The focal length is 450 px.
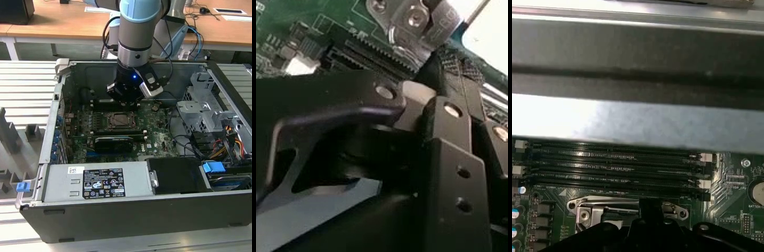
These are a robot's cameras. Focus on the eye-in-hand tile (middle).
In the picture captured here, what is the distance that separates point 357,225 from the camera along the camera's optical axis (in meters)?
0.077

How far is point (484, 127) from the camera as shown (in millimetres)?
123

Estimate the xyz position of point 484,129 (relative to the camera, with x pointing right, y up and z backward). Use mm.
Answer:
(28, -1, -122)

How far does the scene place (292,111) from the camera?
0.294 ft

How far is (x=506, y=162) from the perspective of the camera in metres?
0.109

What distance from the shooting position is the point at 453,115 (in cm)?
11.8

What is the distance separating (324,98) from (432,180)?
0.030m

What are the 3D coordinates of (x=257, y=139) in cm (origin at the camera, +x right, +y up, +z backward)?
(-2.1, -0.2, -7.9)

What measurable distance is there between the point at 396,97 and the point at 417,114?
1.0 centimetres

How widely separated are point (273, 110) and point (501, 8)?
3.57 inches

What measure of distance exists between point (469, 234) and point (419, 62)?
0.103 meters

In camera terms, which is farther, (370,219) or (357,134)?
(357,134)

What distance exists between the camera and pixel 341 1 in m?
0.159

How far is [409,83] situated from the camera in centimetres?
13.1

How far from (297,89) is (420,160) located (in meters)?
0.030

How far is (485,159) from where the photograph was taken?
0.373ft

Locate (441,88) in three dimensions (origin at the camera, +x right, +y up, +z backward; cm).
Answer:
(1.8, 1.1, -13.3)

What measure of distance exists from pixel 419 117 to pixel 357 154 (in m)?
0.021

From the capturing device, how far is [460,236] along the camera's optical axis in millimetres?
74
